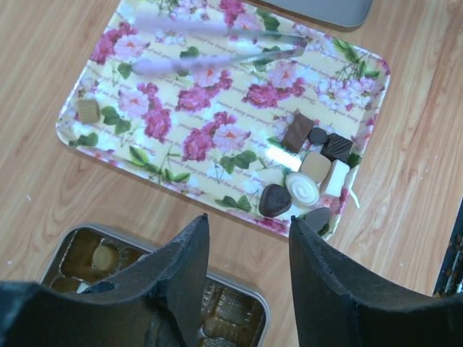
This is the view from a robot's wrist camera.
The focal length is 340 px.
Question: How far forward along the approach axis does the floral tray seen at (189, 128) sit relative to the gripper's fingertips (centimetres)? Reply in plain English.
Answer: Projected onto the approach axis, the distance from the fingertips to the floral tray comes to 18.0 centimeters.

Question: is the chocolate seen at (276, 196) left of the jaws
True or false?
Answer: False

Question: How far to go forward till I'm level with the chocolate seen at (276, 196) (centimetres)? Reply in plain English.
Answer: The forward distance from the fingertips along the tool axis to the chocolate seen at (276, 196) is 11.2 centimeters.

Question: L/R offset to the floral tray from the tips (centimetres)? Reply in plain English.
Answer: The lateral shift required before the jaws line up with the floral tray is 6.3 centimeters to the left.

